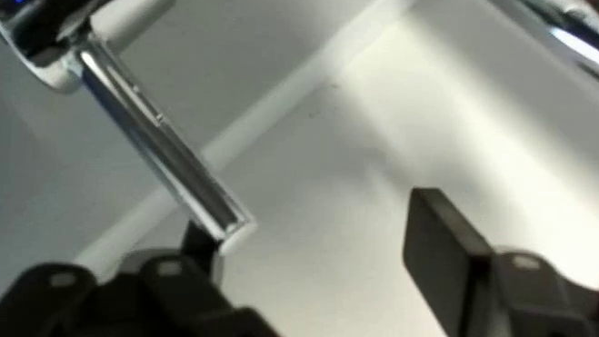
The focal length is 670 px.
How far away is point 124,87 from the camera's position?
0.484ft

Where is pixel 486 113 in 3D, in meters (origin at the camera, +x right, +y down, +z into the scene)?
(0.059, -0.018, 0.227)

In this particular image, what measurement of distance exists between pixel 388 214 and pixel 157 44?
9.2 cm

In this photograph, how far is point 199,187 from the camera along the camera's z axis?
13.8cm

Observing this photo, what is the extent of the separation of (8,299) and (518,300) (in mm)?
83

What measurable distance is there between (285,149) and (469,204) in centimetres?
6.0

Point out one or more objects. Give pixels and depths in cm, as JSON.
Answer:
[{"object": "lever", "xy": [165, 143], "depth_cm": 14.2}]

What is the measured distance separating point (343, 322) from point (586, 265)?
73mm

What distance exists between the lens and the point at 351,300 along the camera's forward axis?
211 millimetres

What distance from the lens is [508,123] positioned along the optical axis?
225 millimetres

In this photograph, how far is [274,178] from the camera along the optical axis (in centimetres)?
22.2

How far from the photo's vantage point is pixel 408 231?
175 mm

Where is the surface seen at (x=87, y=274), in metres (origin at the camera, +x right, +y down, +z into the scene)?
(-0.037, 0.019, 0.113)

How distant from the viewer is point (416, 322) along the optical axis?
0.685ft

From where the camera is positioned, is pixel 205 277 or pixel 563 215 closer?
pixel 205 277

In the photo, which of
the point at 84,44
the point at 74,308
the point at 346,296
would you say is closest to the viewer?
the point at 74,308

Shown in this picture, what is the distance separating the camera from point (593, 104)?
0.226 metres

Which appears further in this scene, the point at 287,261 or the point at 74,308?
the point at 287,261
